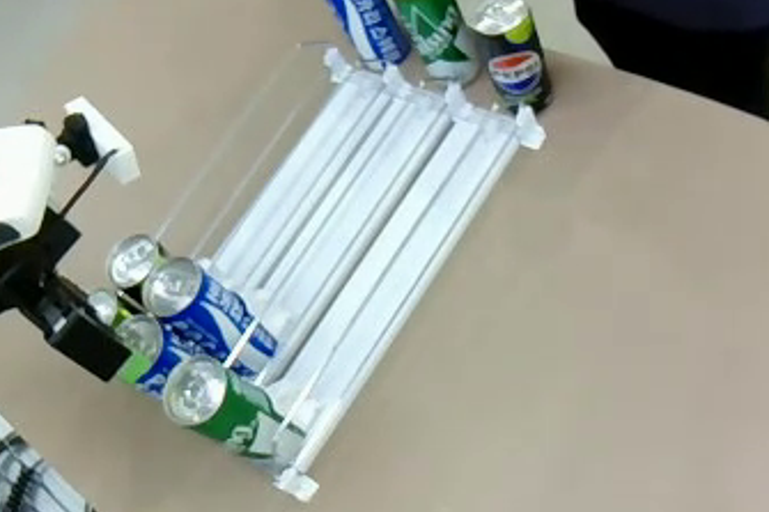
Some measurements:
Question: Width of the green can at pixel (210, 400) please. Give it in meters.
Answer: 0.048 m

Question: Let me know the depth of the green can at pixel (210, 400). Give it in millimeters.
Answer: 570 mm

